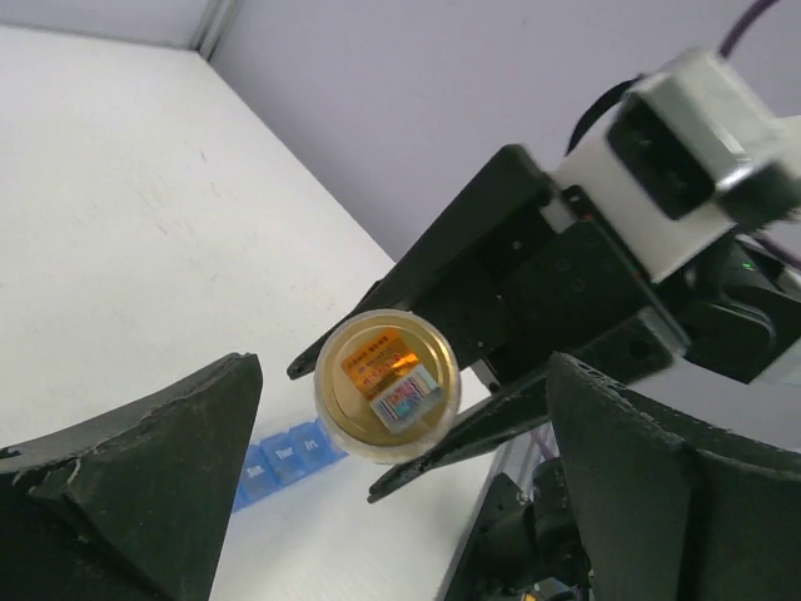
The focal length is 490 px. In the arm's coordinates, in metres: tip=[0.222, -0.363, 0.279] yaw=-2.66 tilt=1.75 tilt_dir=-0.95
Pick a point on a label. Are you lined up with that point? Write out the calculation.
Label: pixel (391, 376)
Going straight down, the gripper lands at: (401, 364)
Gap right in the image ≈ -0.007 m
Gap up in the image ≈ -0.014 m
Image right, in the arm's axes = (cos(yaw), sin(yaw)) = (cos(-2.66), sin(-2.66)) = (-0.886, -0.463)
Image up, in the arm's axes = (-sin(yaw), cos(yaw)) = (0.463, -0.886)
Move = gap right · image right + gap up · image up = -0.007 · (-0.886, -0.463) + (-0.014) · (0.463, -0.886) = (0.000, 0.016) m
Target = tip + move = (0.222, -0.363) + (0.000, 0.016) = (0.222, -0.347) m
Length of the move = √(0.000² + 0.016²) = 0.016 m
Lined up (within 0.02 m)? 0.016 < 0.02, so yes
